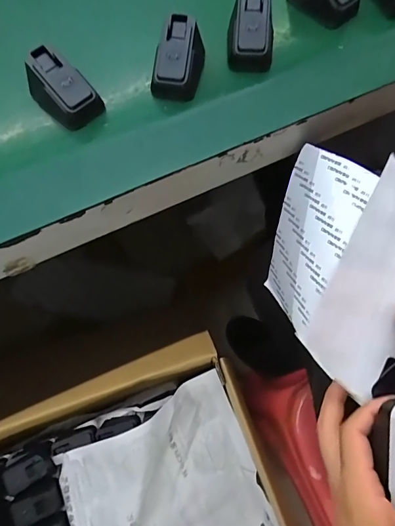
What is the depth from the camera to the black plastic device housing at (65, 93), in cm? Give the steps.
Edges: (29, 53), (91, 121)
Actual span across the line of sight ≈ 8.3 cm
Apparent span = √((91 - 29)² + (121 - 53)²) = 92 px
Focal length ≈ 370 px
Depth = focal length · actual span / apparent span = 370 · 8.3 / 92 = 33.4 cm
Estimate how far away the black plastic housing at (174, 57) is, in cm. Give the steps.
Edges: (186, 15), (173, 100)
Actual span across the line of sight ≈ 8.1 cm
Apparent span = √((186 - 173)² + (100 - 15)²) = 86 px
Depth = focal length · actual span / apparent span = 370 · 8.1 / 86 = 34.8 cm
